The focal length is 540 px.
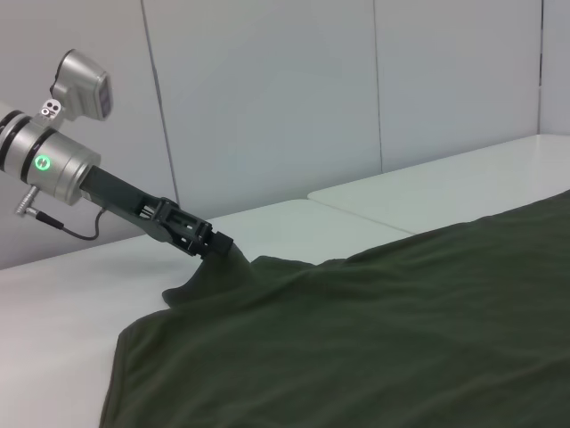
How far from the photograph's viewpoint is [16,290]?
2.033ft

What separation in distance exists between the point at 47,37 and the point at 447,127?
0.698 meters

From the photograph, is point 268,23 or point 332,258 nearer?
point 332,258

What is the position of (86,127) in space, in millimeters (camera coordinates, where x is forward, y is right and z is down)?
(755, -283, -122)

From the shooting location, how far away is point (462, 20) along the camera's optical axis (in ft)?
3.227

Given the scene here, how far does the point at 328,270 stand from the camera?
0.546 metres

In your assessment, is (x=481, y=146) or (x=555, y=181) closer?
(x=555, y=181)

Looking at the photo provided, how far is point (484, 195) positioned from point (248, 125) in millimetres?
374

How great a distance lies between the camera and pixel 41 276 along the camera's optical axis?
2.143 feet

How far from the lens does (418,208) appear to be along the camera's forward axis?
0.763m

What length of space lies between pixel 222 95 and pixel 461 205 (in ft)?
1.274

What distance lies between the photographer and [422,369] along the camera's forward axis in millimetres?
382

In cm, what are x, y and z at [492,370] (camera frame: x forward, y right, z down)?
(37.4, 13.9, 10.6)

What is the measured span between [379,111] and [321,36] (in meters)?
0.172

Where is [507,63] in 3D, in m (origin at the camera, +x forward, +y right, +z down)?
(1.053, 0.419, -0.293)

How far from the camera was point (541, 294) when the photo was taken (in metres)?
0.474

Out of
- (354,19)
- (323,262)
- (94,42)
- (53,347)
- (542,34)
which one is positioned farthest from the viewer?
(542,34)

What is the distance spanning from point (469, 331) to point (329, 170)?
0.548 metres

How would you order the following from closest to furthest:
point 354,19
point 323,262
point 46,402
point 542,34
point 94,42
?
1. point 46,402
2. point 323,262
3. point 94,42
4. point 354,19
5. point 542,34

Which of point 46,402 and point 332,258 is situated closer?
point 46,402

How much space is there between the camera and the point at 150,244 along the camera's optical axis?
73.1 cm

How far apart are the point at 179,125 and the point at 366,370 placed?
0.535 meters

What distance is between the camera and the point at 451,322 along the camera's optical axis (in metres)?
0.442
